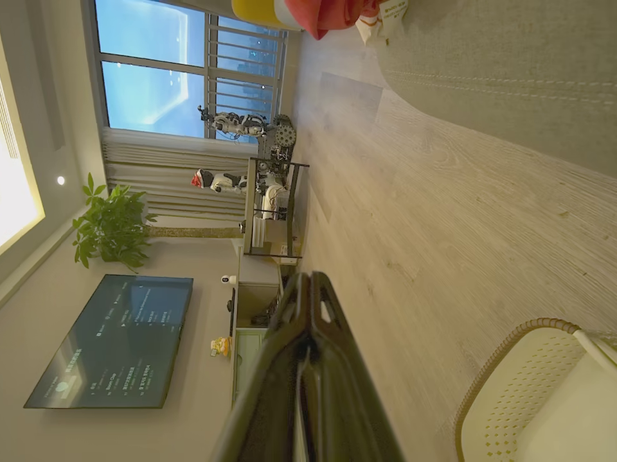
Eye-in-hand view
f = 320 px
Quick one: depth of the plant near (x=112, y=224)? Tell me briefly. 3.17 m or so.
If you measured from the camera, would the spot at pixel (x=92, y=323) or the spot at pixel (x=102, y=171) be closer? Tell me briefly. It's the spot at pixel (x=92, y=323).
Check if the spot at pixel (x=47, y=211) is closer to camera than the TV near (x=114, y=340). nope
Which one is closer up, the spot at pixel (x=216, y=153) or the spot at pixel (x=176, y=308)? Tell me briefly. The spot at pixel (x=176, y=308) is closer.
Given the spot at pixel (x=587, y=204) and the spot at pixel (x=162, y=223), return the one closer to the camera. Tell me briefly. Going with the spot at pixel (x=587, y=204).
